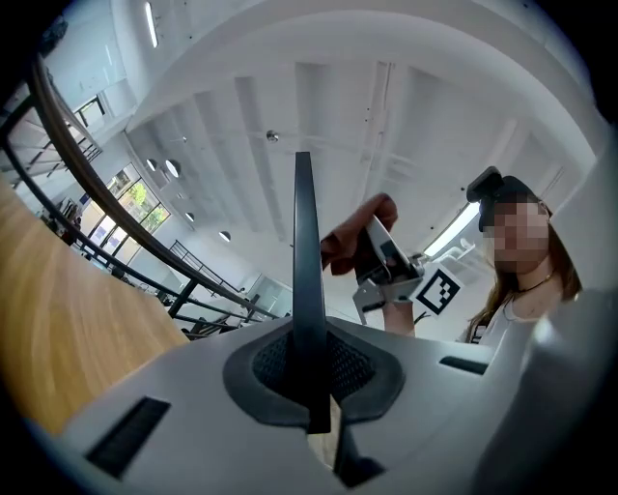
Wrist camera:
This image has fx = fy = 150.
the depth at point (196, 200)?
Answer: 5.54 m.
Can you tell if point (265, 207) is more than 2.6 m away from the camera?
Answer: Yes.
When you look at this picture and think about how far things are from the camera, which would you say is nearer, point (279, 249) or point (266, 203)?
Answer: Point (266, 203).
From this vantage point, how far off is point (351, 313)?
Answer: 5.13 m.
